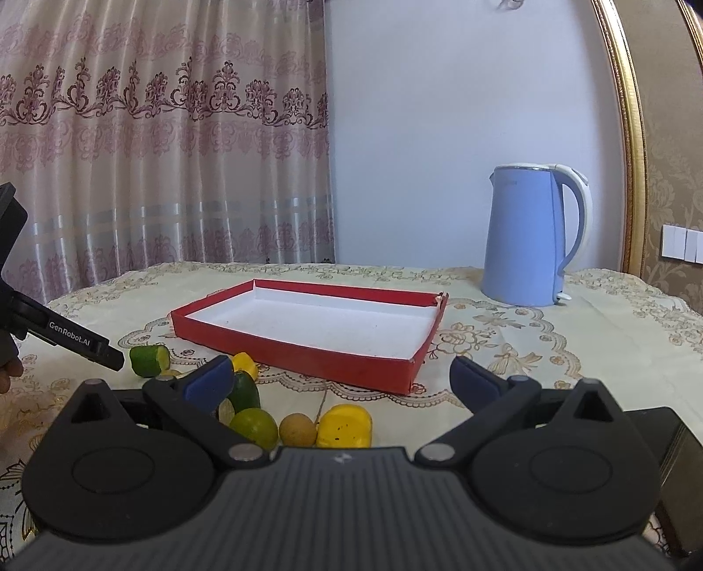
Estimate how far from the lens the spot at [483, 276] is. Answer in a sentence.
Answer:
Measured from the camera, the spot at [483, 276] is 55.4 centimeters away.
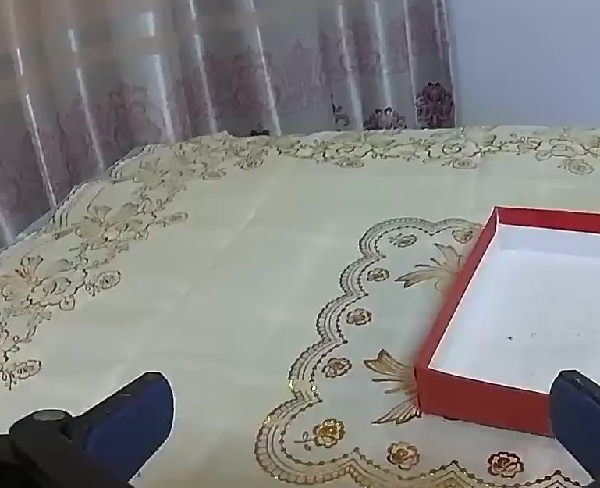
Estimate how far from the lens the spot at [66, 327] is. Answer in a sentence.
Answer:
Measured from the camera, the spot at [66, 327] is 44.3 centimeters away.
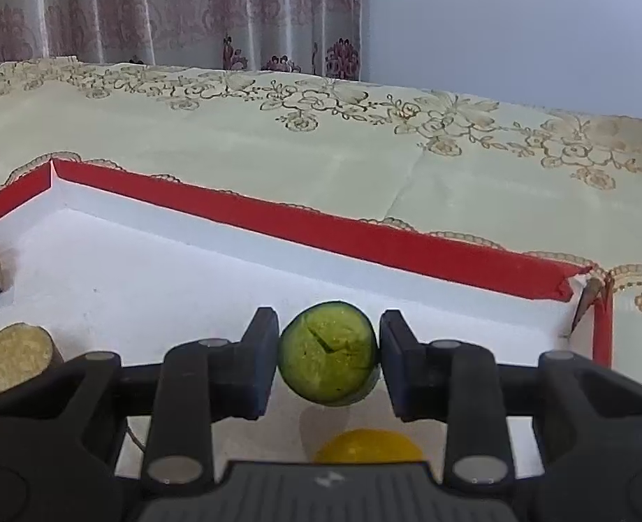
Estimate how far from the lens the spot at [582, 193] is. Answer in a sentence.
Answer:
Measured from the camera, the spot at [582, 193] is 32.6 centimeters away.
